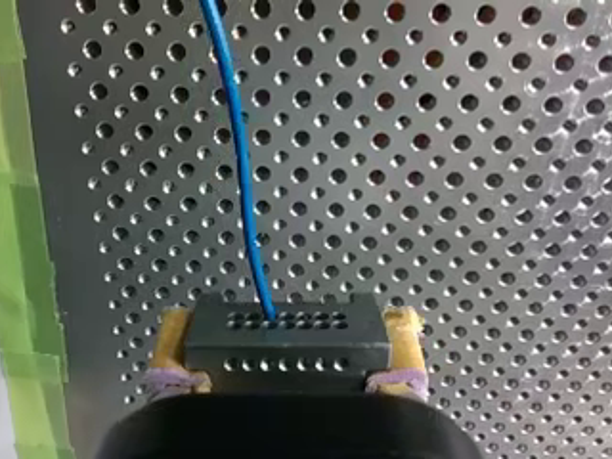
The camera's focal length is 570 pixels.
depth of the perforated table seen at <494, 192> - 317 millimeters
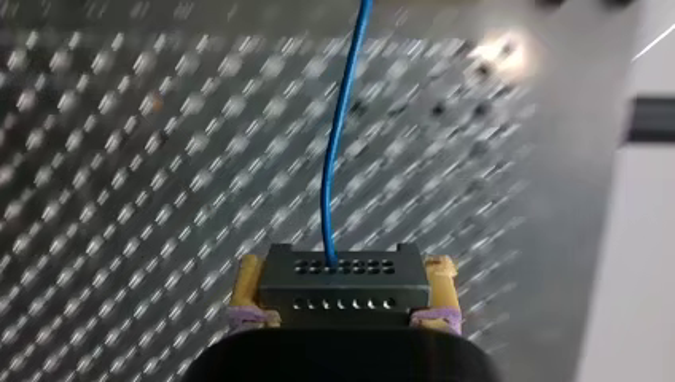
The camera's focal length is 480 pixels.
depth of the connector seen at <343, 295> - 110 millimeters
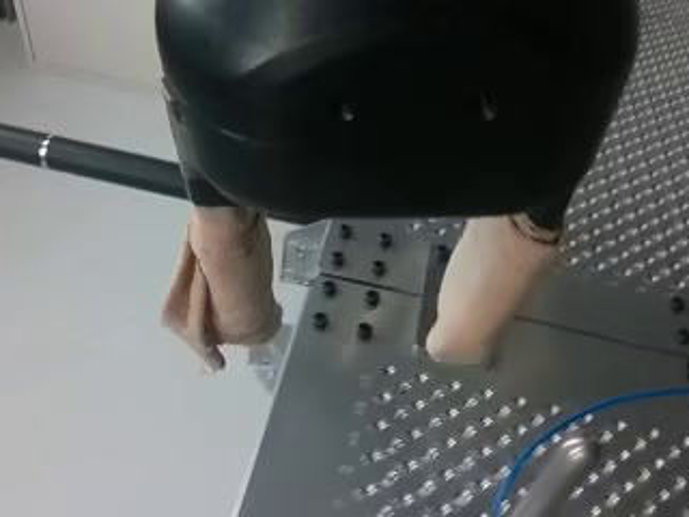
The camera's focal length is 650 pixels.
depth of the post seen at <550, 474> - 204 millimeters
